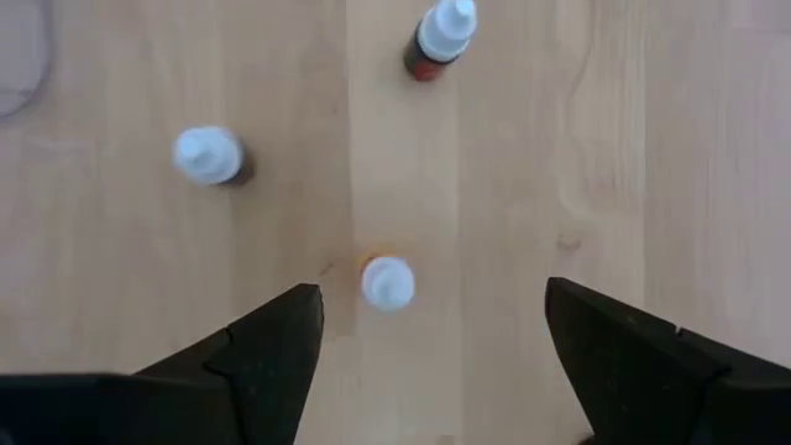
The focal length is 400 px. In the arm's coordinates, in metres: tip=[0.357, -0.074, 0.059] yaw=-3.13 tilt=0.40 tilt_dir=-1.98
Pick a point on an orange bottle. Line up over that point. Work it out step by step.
Orange bottle: pixel (389, 283)
Where the gripper would land: (417, 279)
Offset right in the image ≈ -0.009 m
Offset up in the image ≈ -0.001 m
Image right, in the arm's axes = (cos(yaw), sin(yaw)) = (cos(-3.13), sin(-3.13)) = (-1.000, -0.012)
Image up, in the arm's axes = (-sin(yaw), cos(yaw)) = (0.012, -1.000)
Move = offset right × image right + offset up × image up = -0.009 × (-1.000, -0.012) + (-0.001) × (0.012, -1.000) = (0.009, 0.001) m
Target = tip + move = (0.357, -0.074) + (0.009, 0.001) = (0.366, -0.073) m
Length of the move = √(0.009² + 0.001²) = 0.009 m
Lined up before the move (within 0.02 m)? 0.009 < 0.02, so yes
